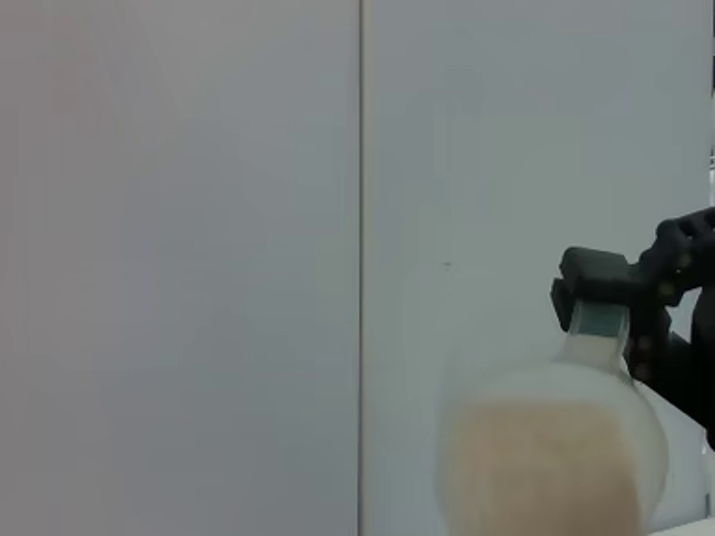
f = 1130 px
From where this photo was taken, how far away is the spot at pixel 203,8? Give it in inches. 23.2 in.
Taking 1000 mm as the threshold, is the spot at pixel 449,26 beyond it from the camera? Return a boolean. False
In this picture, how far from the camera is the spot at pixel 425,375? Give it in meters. 0.699 m.
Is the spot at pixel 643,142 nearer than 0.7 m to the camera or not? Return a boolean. False
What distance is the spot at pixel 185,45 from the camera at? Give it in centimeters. 58.1 cm.
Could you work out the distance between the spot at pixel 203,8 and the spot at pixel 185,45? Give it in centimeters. 2.3 cm.
